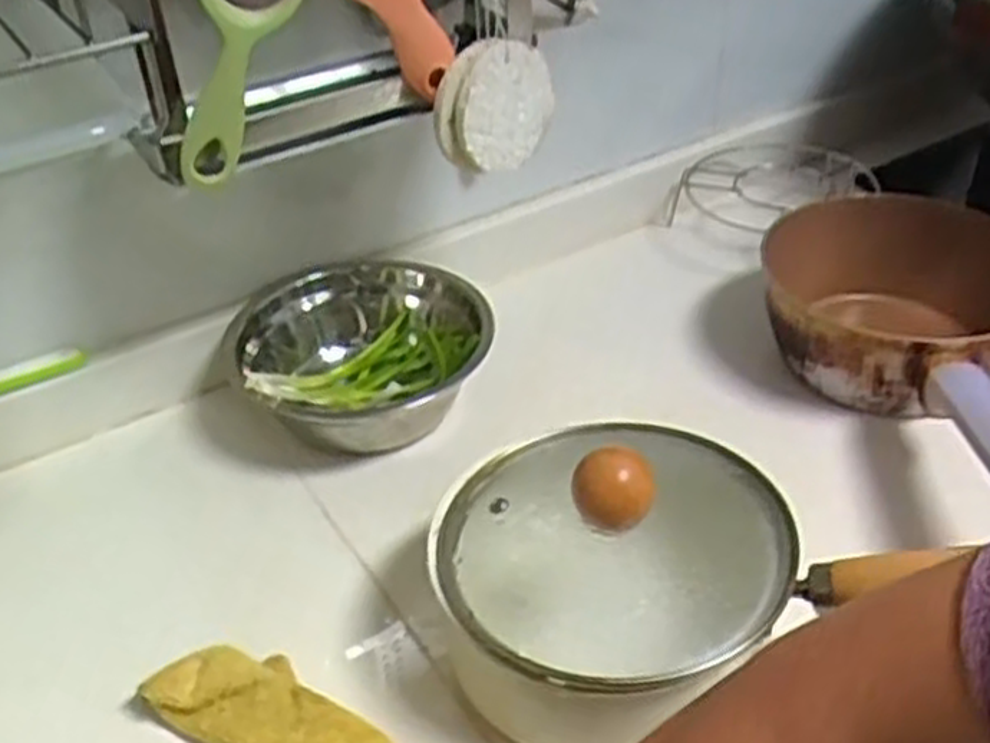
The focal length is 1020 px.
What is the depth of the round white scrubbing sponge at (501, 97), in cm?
60.9
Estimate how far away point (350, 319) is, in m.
0.649
